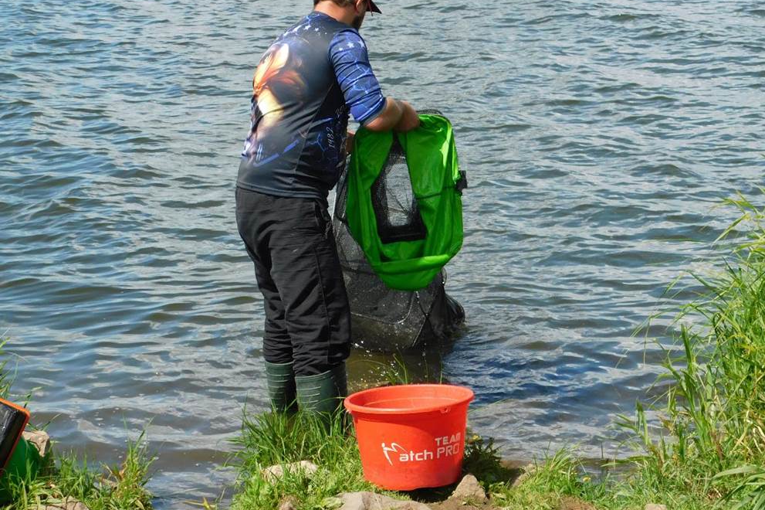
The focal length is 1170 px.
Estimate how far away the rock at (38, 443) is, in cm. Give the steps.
Opposite edges: (26, 430), (47, 454)
True size ≈ 13.5 cm
Size in the image = √((47 - 26)² + (454 - 430)²) = 32 px
Distance = focal length · true size / size in the image = 1170 · 13.5 / 32 = 493.6 cm
